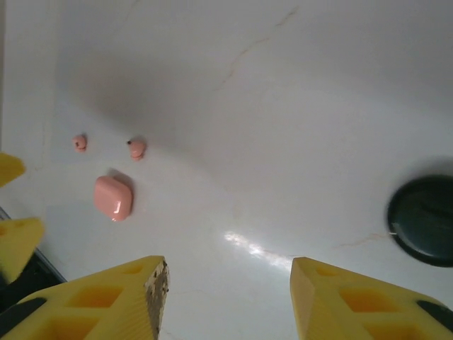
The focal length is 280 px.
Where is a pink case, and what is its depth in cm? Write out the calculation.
Position in the image: (113, 197)
Edges: (111, 219), (115, 179)
Span in pixels = √((115 - 111)² + (219 - 179)²) = 40 px
Actual span ≈ 4.6 cm
Distance = focal length · actual span / span in pixels = 280 · 4.6 / 40 = 32.2 cm
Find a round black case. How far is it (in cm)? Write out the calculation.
Position in the image: (422, 219)
Edges: (419, 177), (419, 260)
Span in pixels = 260 - 177 = 83 px
Actual span ≈ 4.6 cm
Distance = focal length · actual span / span in pixels = 280 · 4.6 / 83 = 15.5 cm
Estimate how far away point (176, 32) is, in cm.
26.9
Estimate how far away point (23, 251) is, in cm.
18.7
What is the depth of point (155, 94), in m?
0.292
